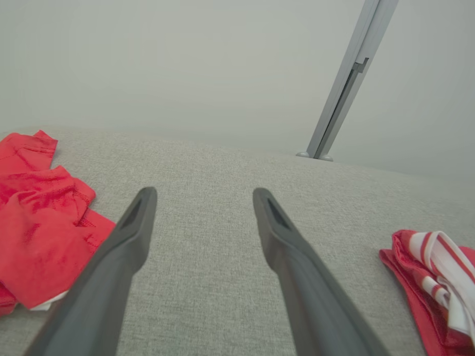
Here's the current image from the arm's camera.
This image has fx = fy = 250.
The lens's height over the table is 0.175 m.
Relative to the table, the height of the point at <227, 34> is 0.127 m.
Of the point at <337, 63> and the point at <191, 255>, the point at <337, 63> is higher.
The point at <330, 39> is 0.149 m above the table.
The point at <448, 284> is 0.037 m above the table.
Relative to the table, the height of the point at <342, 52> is 0.128 m.
